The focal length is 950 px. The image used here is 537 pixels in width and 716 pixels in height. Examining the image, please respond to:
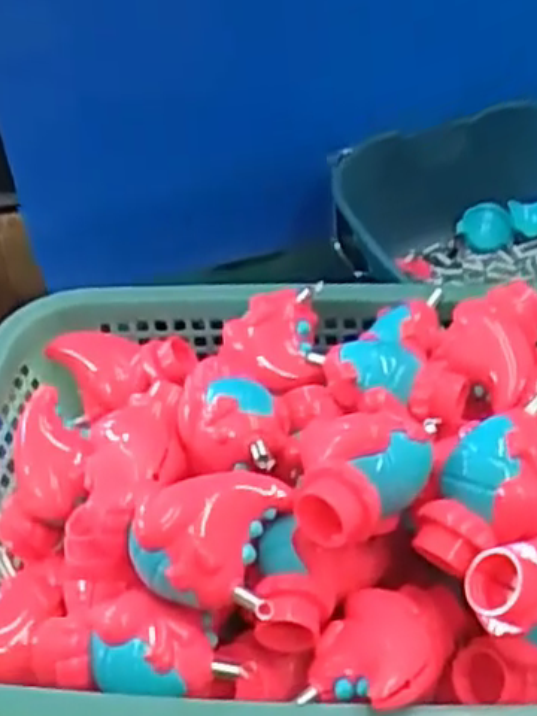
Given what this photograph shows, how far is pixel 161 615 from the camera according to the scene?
36.7 centimetres

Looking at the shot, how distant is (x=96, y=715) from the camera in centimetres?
34.5

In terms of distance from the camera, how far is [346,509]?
351 millimetres

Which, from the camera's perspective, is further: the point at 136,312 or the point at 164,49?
the point at 136,312

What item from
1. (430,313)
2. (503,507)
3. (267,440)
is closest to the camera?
(503,507)

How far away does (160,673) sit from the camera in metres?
0.353

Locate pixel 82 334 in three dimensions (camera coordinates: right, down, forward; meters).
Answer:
(-0.102, -0.012, 0.529)

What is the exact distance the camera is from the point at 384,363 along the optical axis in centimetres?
44.6

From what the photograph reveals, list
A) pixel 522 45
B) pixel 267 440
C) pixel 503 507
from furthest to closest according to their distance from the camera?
1. pixel 522 45
2. pixel 267 440
3. pixel 503 507

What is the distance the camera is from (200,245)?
0.721m

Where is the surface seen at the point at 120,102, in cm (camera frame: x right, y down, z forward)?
(-8.0, -13.8, 52.8)

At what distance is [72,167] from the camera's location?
0.640 m

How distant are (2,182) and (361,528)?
44.46 inches

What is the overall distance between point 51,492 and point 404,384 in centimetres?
17.9

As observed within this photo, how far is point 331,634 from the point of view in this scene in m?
0.368

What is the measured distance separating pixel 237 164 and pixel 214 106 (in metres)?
0.083

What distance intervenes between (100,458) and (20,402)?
9.1 centimetres

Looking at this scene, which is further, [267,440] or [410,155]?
[410,155]

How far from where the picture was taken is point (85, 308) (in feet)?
1.789

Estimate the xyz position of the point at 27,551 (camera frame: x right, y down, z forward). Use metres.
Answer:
(-0.118, 0.095, 0.466)

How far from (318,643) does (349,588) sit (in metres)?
0.026

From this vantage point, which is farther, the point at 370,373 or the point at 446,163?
the point at 446,163

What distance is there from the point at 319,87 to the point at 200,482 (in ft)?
0.947
